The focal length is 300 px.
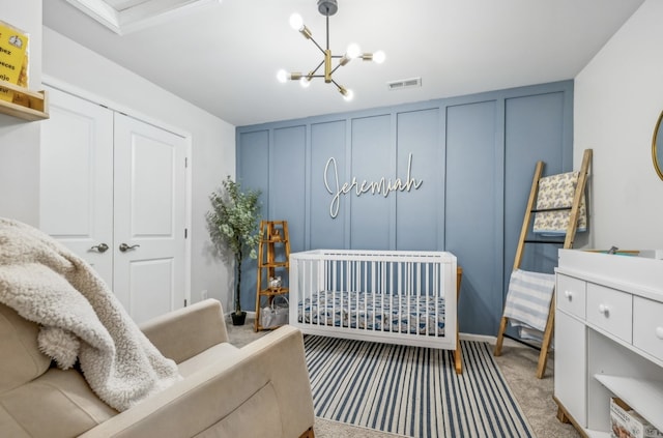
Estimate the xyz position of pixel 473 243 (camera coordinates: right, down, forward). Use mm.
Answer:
(1342, 234, 2869)

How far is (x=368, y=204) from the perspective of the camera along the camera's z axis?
10.7 feet

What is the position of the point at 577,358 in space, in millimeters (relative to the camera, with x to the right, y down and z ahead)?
(1188, 675, 1471)

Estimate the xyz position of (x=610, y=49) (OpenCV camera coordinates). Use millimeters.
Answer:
(1853, -1128, 2021)

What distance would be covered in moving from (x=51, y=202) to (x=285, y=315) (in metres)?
2.14

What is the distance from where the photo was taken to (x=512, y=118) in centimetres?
276

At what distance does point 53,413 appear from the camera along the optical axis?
23.7 inches

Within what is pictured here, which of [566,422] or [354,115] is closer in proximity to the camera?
[566,422]

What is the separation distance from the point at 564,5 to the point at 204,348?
2708 millimetres

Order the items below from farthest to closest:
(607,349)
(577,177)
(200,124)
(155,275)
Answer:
(200,124) > (155,275) > (577,177) > (607,349)

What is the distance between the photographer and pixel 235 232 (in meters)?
3.37

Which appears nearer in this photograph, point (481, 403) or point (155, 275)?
point (481, 403)

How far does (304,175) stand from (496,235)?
2.08 m

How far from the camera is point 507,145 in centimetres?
278

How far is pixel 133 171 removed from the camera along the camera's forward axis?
255cm

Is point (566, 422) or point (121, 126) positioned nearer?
point (566, 422)

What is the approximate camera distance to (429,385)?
202 cm

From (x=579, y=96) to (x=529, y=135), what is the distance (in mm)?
423

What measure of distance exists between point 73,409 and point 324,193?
2.93 metres

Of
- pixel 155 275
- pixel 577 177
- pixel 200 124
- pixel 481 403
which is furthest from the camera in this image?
pixel 200 124

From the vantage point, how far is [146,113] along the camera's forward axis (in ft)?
8.73

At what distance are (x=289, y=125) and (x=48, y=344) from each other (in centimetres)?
325

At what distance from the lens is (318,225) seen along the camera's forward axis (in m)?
3.47
